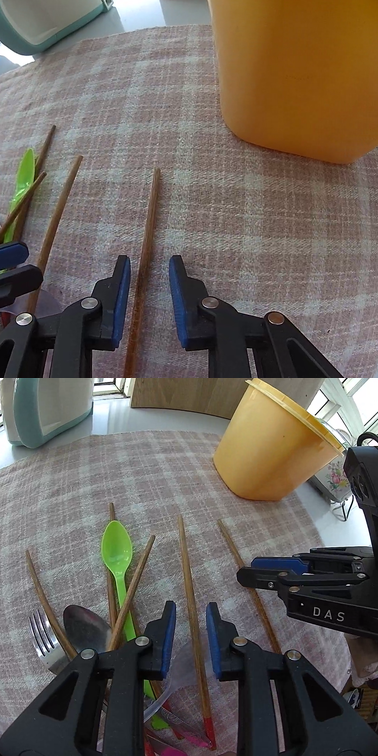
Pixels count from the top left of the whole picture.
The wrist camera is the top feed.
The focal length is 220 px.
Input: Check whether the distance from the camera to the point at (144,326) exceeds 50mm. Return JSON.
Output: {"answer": true}
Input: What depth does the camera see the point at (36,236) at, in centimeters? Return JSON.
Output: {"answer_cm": 13}
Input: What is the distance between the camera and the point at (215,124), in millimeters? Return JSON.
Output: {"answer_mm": 152}
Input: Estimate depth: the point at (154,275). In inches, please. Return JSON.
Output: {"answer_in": 5}
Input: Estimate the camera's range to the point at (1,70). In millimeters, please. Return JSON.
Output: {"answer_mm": 229}
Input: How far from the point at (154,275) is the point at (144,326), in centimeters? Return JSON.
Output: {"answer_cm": 3}
